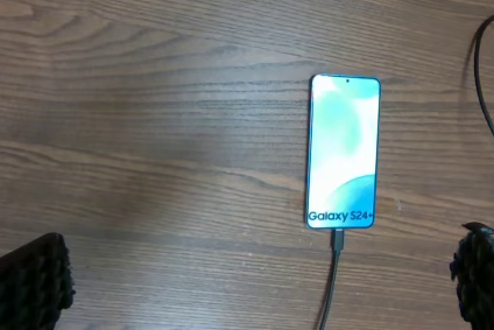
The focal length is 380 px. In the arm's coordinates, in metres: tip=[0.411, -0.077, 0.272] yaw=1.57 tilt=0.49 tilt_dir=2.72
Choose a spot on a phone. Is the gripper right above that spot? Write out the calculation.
Phone: pixel (346, 96)
Going straight down, the gripper lands at: (189, 152)
Gap right in the image ≈ 0.157 m
Gap up in the image ≈ 0.056 m
Image right, in the arm's axes = (cos(yaw), sin(yaw)) = (cos(1.57), sin(1.57)) = (0.001, 1.000)
Image up, in the arm's axes = (-sin(yaw), cos(yaw)) = (-1.000, 0.001)
Move = gap right × image right + gap up × image up = 0.157 × (0.001, 1.000) + 0.056 × (-1.000, 0.001) = (-0.056, 0.157) m
Target = tip + move = (0.411, -0.077) + (-0.056, 0.157) = (0.355, 0.080) m
Length of the move = √((-0.056)² + 0.157²) = 0.167 m
Lined up (within 0.02 m)? 0.167 ≥ 0.02, so no
